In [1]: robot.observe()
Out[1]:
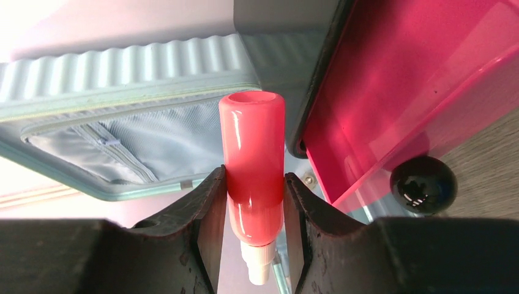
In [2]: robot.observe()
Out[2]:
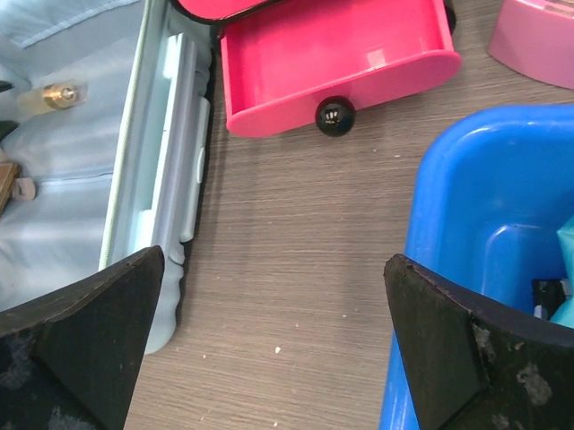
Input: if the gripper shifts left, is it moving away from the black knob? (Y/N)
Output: Y
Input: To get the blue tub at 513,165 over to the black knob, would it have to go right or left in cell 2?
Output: left
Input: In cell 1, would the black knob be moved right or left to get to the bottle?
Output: left
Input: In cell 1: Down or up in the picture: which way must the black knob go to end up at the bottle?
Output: up
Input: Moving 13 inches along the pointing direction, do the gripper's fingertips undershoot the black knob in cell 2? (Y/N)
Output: N
